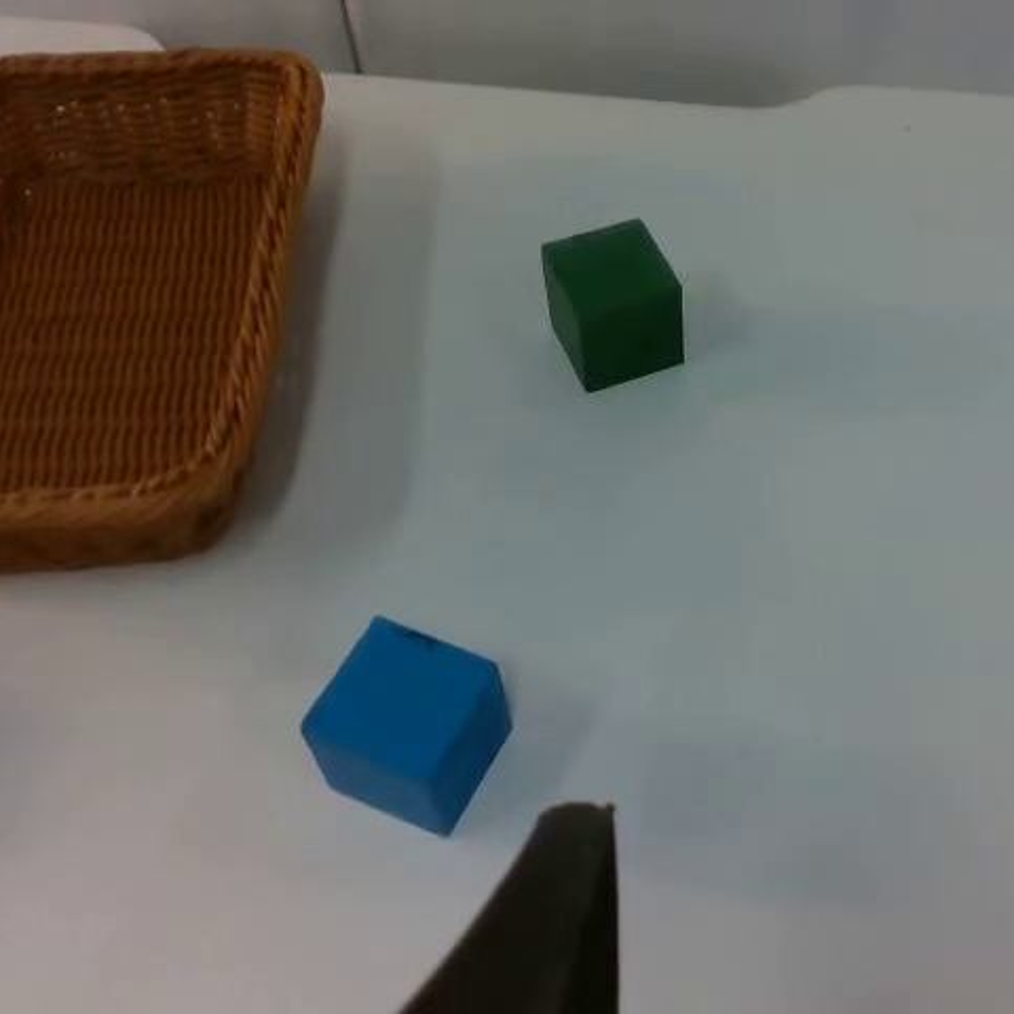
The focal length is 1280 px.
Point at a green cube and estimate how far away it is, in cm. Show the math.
Pixel: (615, 294)
Edge pixels: (595, 232), (636, 376)
Size in pixels = sqrt((636 - 595)^2 + (376 - 232)^2) = 150 px
Actual size: about 6.5 cm
Distance from the camera = focal length * actual size / size in pixels = 1280 * 6.5 / 150 = 55.5 cm
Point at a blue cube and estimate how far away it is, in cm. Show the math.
Pixel: (408, 723)
Edge pixels: (331, 684), (491, 764)
Size in pixels = sqrt((491 - 331)^2 + (764 - 684)^2) = 179 px
Actual size: about 6.5 cm
Distance from the camera = focal length * actual size / size in pixels = 1280 * 6.5 / 179 = 46.5 cm
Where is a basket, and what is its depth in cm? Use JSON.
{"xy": [151, 167], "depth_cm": 66.1}
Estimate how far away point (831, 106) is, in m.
0.70
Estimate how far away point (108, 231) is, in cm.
63.9
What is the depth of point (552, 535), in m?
0.54
